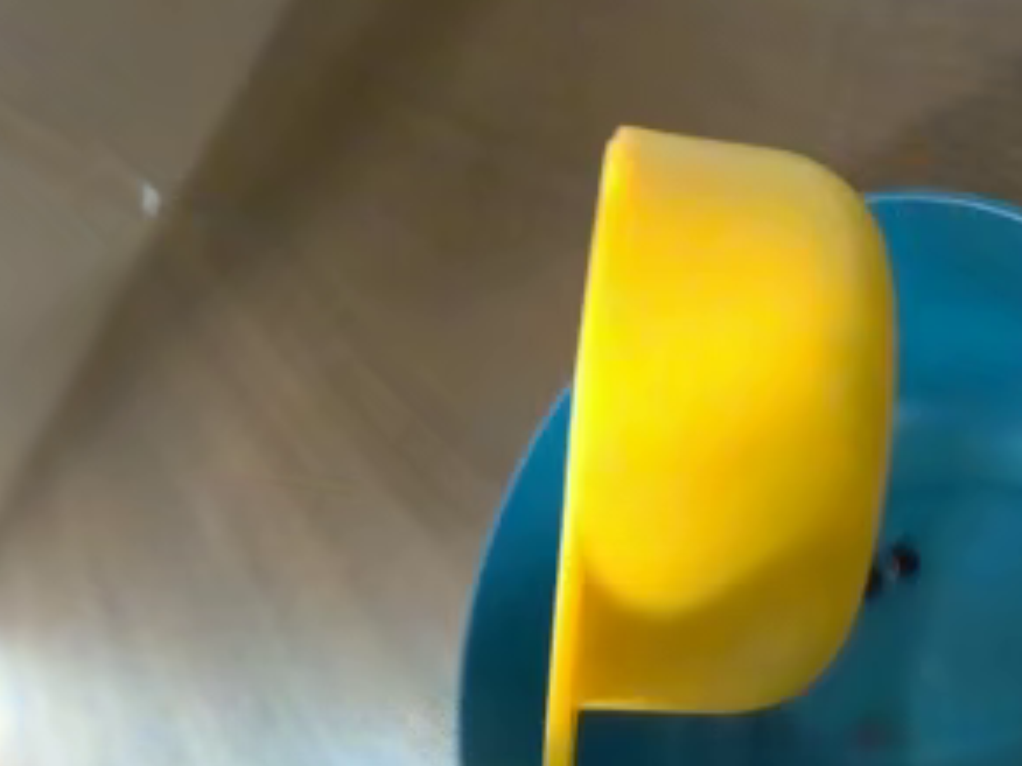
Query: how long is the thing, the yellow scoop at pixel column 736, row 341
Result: About 5.5 centimeters.
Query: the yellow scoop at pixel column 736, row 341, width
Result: About 2.9 centimeters.
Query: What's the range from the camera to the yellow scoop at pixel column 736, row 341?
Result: About 10.1 centimeters.
